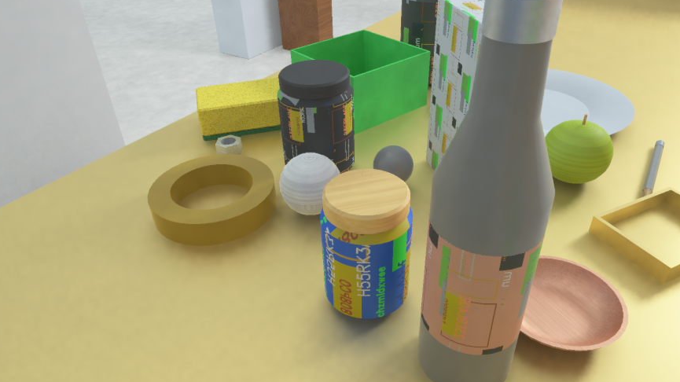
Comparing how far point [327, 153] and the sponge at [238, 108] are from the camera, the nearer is point [327, 153].
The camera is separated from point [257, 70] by 2.449 metres.
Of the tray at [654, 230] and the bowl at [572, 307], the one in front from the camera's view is the bowl.
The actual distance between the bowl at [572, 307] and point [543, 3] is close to 0.245 metres.
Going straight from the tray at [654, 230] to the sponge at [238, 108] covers 0.434 metres.
